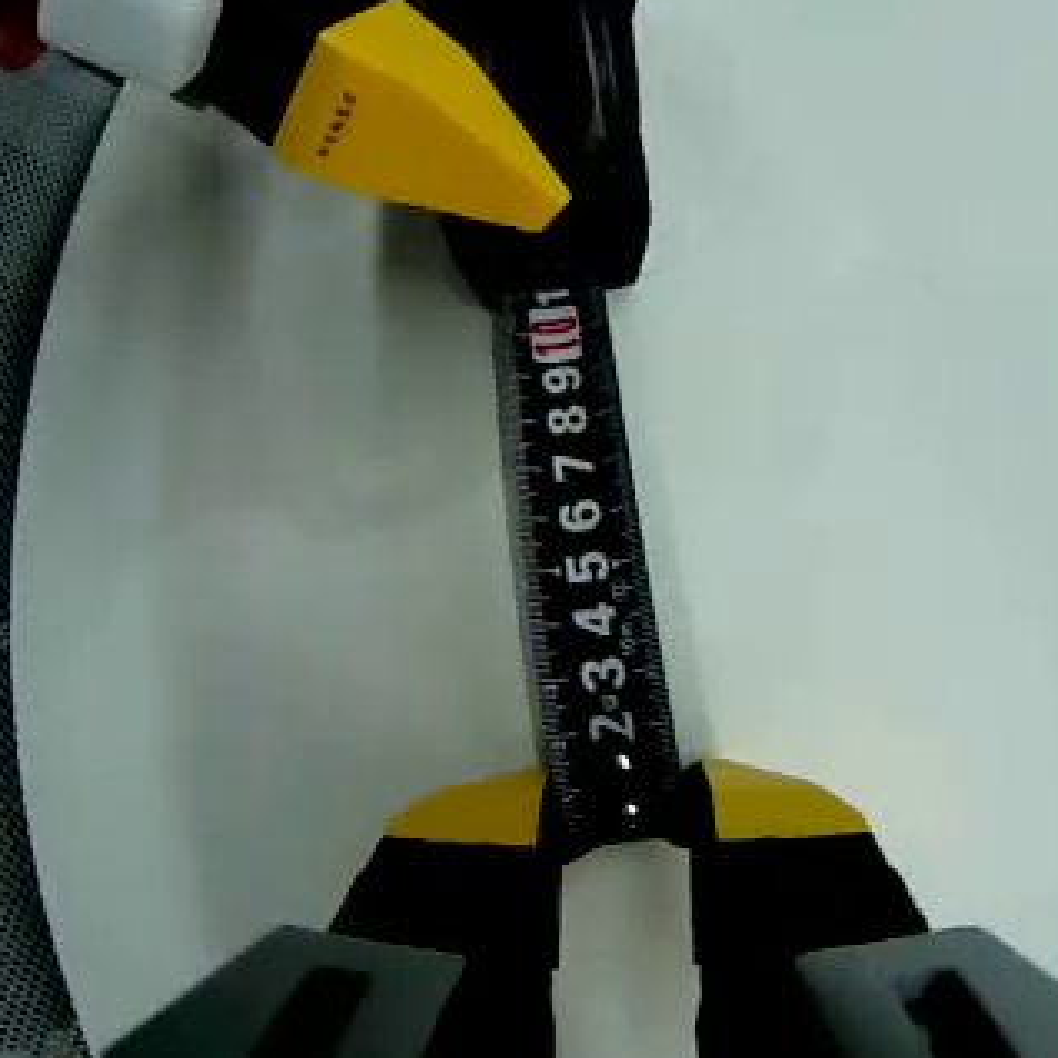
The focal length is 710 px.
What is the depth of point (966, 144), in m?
0.175
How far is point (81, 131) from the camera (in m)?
0.209
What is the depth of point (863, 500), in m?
0.142
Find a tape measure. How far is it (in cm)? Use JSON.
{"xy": [590, 620], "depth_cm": 12.1}
